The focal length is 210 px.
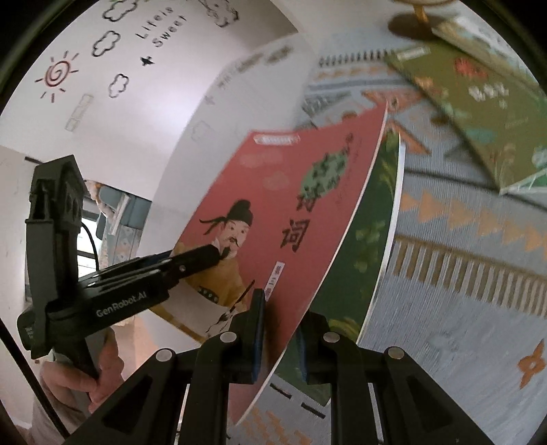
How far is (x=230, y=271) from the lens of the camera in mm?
151

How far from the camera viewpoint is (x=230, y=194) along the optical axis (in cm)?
17.6

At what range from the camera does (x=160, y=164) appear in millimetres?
1193

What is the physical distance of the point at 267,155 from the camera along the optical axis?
171mm

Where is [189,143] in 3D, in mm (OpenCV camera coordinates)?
(-190, -219, 403)

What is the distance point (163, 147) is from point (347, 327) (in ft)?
4.848

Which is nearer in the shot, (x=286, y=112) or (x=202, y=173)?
(x=286, y=112)

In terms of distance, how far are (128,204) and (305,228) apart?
153.4 centimetres

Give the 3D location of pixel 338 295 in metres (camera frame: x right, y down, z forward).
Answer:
(0.045, 0.038, 0.142)

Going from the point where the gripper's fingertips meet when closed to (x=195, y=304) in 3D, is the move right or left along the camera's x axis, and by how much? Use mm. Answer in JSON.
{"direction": "left", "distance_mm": 66}

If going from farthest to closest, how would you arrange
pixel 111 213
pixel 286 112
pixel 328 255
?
pixel 111 213 → pixel 286 112 → pixel 328 255

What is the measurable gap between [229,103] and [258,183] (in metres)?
0.295

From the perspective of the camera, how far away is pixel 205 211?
182mm

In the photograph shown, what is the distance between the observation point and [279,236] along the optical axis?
0.438 ft

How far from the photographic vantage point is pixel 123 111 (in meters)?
0.857

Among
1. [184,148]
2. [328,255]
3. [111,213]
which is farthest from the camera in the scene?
[111,213]

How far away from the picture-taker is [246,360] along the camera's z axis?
0.067 m

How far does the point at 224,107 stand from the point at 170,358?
1.405ft

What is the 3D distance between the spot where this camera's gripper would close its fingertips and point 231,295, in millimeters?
38

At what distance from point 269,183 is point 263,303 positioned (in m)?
0.094

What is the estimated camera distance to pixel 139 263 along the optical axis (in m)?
0.156

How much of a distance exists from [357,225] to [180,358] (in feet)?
0.442

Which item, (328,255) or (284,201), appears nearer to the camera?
(328,255)

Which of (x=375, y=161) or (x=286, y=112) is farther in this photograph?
(x=286, y=112)

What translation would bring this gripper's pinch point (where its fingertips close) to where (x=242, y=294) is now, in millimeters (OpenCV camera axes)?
(-24, -1, 11)

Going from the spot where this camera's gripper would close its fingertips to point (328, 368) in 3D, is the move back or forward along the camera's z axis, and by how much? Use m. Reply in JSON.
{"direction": "back", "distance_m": 0.065}

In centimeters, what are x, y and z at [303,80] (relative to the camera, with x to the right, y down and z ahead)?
(3.8, -22.7, 23.0)
